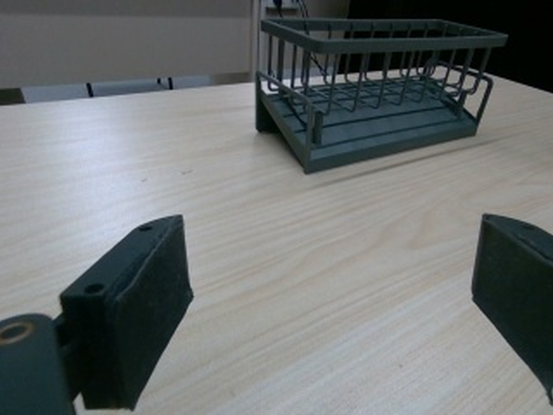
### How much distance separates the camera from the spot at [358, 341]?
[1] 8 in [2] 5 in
1

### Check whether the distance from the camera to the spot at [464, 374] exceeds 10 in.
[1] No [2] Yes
1

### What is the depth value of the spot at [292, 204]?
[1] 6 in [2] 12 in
2

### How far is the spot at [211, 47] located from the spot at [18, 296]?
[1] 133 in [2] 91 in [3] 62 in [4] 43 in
3

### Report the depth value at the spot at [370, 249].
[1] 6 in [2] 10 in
2

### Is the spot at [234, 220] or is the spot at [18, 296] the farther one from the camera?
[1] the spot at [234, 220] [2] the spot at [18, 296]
1

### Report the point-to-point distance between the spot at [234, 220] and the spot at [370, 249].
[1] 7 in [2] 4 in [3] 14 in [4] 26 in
2

